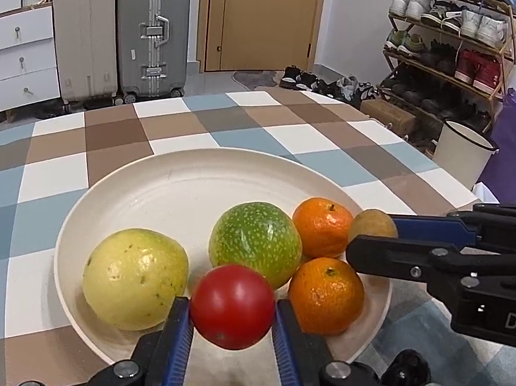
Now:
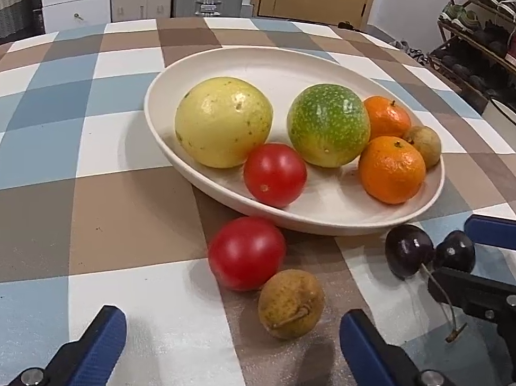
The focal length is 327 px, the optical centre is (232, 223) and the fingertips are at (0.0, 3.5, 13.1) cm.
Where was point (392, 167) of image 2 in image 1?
[323, 300]
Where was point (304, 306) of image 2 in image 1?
out of view
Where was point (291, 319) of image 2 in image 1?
out of view
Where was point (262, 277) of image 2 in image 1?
out of view
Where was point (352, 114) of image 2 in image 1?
[279, 236]
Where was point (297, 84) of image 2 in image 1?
[226, 186]
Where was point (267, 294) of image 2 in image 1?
out of view
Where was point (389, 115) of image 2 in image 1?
[327, 222]
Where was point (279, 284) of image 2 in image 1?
out of view
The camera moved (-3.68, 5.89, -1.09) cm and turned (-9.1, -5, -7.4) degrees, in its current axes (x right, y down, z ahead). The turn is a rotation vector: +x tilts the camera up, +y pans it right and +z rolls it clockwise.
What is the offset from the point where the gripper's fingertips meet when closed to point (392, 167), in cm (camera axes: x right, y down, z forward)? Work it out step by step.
In image 1: (323, 300)
Lens distortion: too large to triangulate
Depth ≈ 18.7 cm
Right of the camera ≈ 10.1 cm
Down from the camera ≈ -3.5 cm
Offset = (right, down, depth) - fingertips = (10.1, -3.5, 18.7) - (0.0, 3.5, 13.1) = (10.1, -7.0, 5.6) cm
Between the fingers? no
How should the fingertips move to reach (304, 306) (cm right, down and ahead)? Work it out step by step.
In image 1: out of view, so can't triangulate
Depth ≈ 12.8 cm
Right of the camera ≈ 3.0 cm
Down from the camera ≈ 3.4 cm
Offset = (right, down, depth) - fingertips = (3.0, 3.4, 12.8) - (0.0, 3.5, 13.1) = (3.0, -0.1, -0.3) cm
Between the fingers? maybe
